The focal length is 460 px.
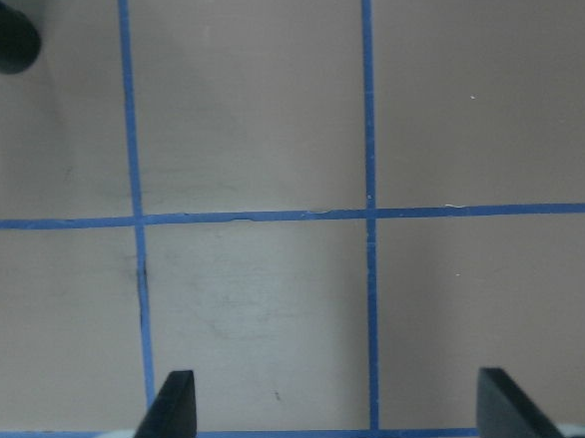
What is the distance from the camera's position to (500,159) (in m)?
0.46

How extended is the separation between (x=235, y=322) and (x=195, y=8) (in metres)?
0.32

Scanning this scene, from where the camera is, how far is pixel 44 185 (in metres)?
0.48

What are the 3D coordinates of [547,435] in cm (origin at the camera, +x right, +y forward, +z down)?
(6.1, 10.9, 5.2)

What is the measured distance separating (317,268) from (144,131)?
228mm

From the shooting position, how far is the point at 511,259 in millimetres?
473

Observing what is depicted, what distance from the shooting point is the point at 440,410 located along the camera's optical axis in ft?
1.62

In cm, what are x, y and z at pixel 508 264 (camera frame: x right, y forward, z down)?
(22.3, 47.4, 4.7)

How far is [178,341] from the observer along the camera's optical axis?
49.8 cm

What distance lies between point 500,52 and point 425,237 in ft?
0.65

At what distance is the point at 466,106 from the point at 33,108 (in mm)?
441

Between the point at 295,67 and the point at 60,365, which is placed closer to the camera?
the point at 295,67

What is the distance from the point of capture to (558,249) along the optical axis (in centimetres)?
47.0

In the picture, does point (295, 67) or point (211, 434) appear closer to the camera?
point (295, 67)

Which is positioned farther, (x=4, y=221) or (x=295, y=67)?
(x=4, y=221)

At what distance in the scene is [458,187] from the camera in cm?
46.7

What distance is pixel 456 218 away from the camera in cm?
47.1

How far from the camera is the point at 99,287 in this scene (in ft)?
1.62

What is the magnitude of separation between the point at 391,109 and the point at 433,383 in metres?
0.29

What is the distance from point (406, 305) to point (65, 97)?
1.354ft

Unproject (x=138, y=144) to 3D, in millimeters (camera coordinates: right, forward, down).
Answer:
(-158, 475, -77)
